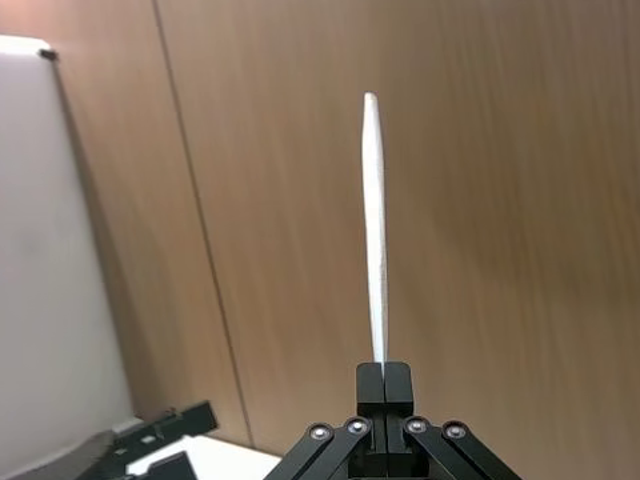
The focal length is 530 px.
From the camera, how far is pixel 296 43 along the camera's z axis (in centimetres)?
48.1

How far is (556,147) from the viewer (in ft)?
1.12

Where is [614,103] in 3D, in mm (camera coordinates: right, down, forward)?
(178, -83, 312)

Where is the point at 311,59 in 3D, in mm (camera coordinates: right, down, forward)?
(-7, -160, 473)

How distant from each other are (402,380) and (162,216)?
1.973 feet

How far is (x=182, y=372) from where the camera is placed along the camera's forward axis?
77.0 cm

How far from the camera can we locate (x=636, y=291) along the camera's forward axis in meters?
0.32

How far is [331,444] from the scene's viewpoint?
0.458ft

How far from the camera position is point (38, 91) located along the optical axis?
2.686 feet

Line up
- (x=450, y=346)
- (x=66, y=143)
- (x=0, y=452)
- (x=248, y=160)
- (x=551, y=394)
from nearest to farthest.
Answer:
1. (x=551, y=394)
2. (x=450, y=346)
3. (x=248, y=160)
4. (x=0, y=452)
5. (x=66, y=143)

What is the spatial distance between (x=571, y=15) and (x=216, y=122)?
37.7 centimetres

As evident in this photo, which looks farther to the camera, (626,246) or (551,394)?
(551,394)

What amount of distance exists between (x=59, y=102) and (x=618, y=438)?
2.825 feet

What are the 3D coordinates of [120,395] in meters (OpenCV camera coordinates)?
(-0.337, 0.264, 0.892)

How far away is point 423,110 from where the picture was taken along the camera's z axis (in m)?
0.41

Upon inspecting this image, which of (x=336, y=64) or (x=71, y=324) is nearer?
(x=336, y=64)

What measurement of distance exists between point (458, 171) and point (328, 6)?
0.600ft

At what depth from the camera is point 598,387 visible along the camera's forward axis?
1.143 ft

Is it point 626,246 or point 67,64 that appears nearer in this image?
point 626,246

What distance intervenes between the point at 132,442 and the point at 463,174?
0.32m

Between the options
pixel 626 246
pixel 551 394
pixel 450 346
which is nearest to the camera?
pixel 626 246

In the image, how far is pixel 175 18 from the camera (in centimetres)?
59.6

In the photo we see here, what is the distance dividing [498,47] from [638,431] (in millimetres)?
276
